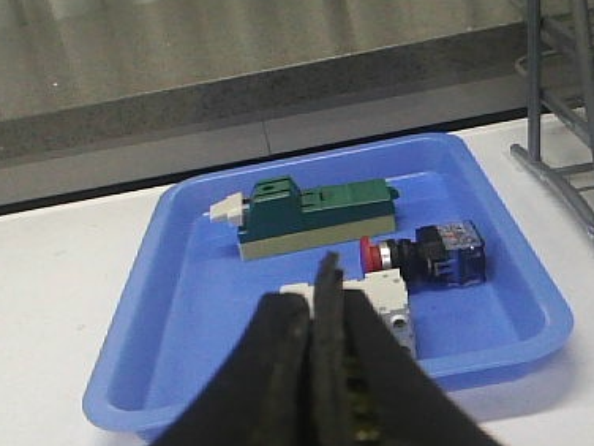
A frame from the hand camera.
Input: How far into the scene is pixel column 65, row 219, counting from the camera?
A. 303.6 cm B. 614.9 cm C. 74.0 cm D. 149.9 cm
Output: C.
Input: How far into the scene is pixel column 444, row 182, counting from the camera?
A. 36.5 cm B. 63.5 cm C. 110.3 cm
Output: B.
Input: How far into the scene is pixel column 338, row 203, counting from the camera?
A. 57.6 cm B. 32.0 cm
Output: A.
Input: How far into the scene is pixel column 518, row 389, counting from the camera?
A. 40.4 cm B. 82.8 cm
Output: A.
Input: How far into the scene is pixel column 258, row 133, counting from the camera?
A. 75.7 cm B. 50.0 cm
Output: A.
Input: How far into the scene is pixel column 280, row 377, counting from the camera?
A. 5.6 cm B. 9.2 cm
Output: B.
